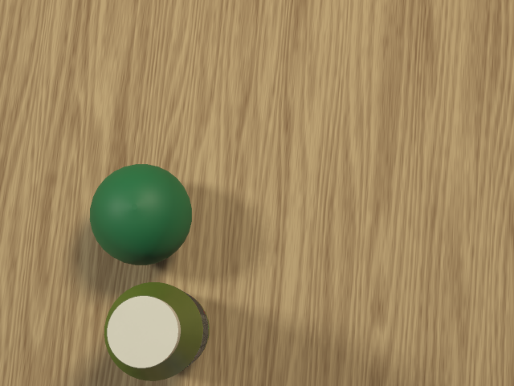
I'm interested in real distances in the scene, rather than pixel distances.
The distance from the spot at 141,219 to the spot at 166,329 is 9 cm.
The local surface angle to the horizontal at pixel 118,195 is 23°.
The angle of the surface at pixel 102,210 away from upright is 50°.
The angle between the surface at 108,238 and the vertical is 39°.
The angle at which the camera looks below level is 80°.
